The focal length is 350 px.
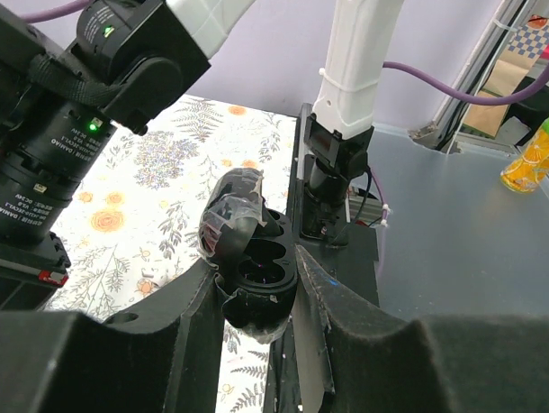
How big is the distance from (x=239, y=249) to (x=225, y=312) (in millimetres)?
27

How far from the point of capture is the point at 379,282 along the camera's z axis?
475mm

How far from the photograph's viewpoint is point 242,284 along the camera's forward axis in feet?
0.335

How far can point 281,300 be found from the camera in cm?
8.7

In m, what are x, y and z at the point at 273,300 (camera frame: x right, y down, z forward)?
(0.000, 0.027, 0.101)

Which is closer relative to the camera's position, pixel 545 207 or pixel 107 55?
pixel 107 55

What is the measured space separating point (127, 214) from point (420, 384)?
490 mm

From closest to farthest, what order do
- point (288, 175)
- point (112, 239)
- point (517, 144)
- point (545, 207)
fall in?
point (112, 239) → point (288, 175) → point (545, 207) → point (517, 144)

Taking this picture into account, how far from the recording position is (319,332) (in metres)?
0.041

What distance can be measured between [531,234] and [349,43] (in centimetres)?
48.8

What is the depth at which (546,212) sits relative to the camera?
66.9 cm

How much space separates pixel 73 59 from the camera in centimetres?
23.1

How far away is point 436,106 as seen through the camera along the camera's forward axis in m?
0.751

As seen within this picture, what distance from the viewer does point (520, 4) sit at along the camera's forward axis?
588 millimetres

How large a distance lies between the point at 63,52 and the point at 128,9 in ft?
0.169

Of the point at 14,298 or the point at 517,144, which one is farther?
the point at 517,144

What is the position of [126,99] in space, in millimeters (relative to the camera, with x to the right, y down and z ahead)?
(-94, -68, 220)

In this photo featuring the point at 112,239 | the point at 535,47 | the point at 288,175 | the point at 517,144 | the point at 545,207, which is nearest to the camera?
the point at 112,239

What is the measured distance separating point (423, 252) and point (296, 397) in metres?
0.513

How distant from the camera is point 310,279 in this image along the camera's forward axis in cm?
10.2

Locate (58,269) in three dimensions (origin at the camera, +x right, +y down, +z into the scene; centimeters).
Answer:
(-15.7, 4.5, 24.9)

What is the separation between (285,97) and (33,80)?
0.617 metres

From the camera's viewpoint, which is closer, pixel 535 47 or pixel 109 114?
pixel 109 114
